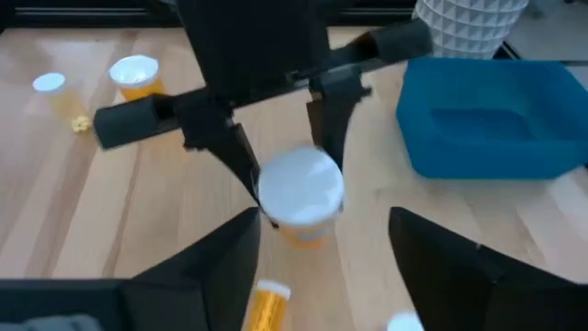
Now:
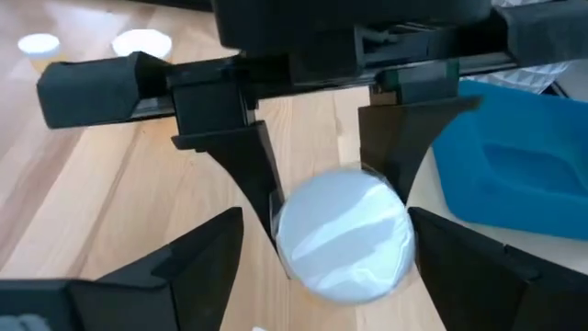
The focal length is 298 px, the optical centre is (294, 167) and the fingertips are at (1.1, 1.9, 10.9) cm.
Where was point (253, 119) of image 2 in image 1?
[231, 124]
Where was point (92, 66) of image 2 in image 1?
[124, 108]
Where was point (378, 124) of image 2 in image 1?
[316, 113]
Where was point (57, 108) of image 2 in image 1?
[108, 136]
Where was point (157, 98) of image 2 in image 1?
[169, 119]
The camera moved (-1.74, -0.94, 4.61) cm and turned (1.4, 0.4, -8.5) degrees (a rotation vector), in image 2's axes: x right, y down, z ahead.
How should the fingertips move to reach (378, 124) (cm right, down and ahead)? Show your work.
In image 1: (316, 113)
Lens distortion: small
Corrected for the turn = (316, 113) rotated by (-1.4, -0.4, 8.5) degrees = (321, 124)
Shift in x = 321 - 378 = -57 px
Pixels from centre = 321 - 294 = 27 px
Depth = (focal length * move right - pixels from centre * move ahead) / shift = (298 * (-1.74) - 27 * 4.61) / (-57) = (-518.52 - 124.47) / (-57) = -642.99 / (-57) = 11.3 cm
Right of the camera = (x - centre x) * depth / focal length = (378 - 294) * 11.3 / 298 = 3.2 cm
Down from the camera = (y - centre y) * depth / focal length = (124 - 167) * 11.3 / 298 = -1.6 cm
From the fingertips = (right, down, depth) - fingertips = (3.2, -1.6, 11.3) - (1.1, 1.9, 10.9) = (2.1, -3.5, 0.4) cm
Between the fingers? no
